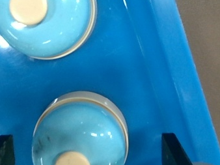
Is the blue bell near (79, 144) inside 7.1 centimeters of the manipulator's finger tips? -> Yes
